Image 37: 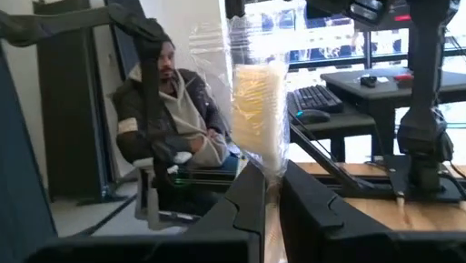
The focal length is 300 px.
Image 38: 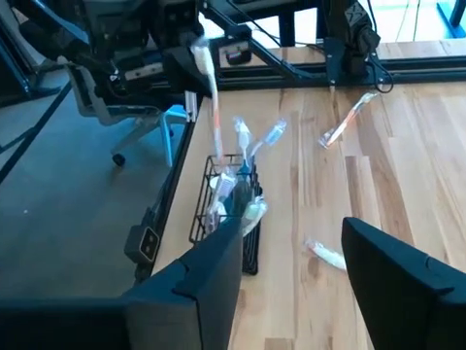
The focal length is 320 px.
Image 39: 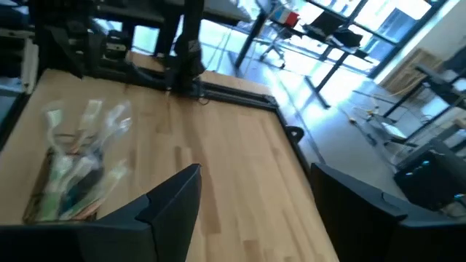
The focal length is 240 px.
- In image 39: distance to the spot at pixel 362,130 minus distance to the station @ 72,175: 2.93 m
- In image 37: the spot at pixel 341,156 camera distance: 0.99 m
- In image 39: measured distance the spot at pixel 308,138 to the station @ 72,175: 2.45 m
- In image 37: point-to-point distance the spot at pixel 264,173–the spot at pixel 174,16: 3.39 m
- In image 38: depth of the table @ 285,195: 0.55 m
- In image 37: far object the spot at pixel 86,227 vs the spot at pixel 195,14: the spot at pixel 195,14
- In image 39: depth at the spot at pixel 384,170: 2.73 m
